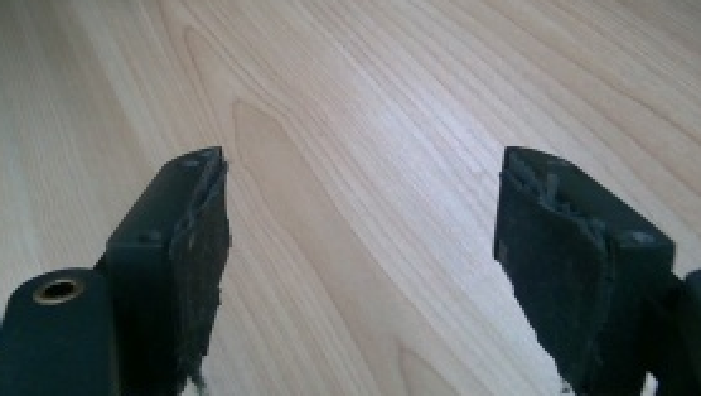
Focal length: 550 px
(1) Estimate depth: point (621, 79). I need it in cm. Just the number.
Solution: 21.4
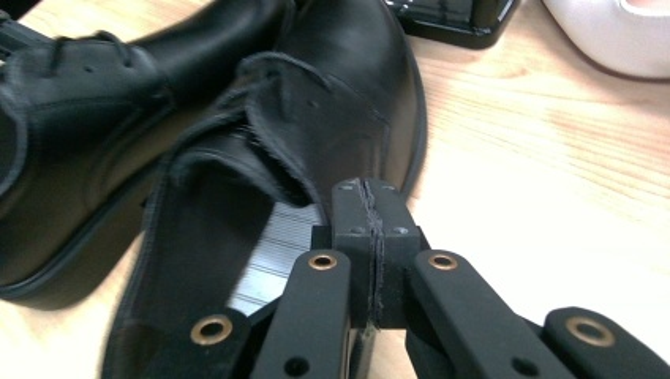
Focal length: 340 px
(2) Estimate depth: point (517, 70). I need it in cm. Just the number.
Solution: 22.1
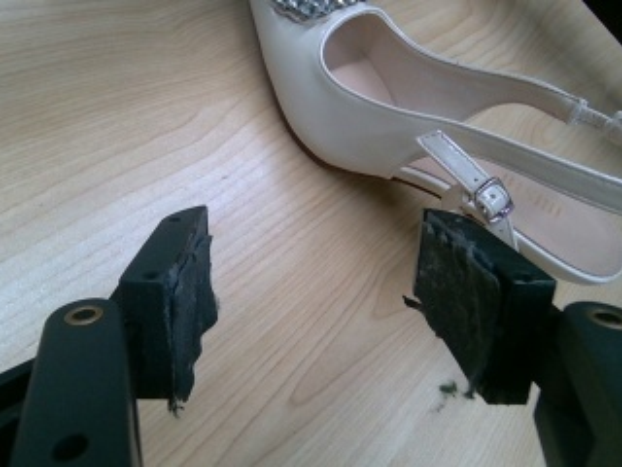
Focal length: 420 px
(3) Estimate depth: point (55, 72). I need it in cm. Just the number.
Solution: 17.5
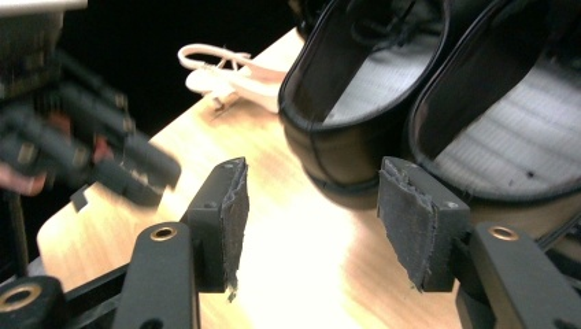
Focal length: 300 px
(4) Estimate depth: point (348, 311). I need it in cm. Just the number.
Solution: 26.6
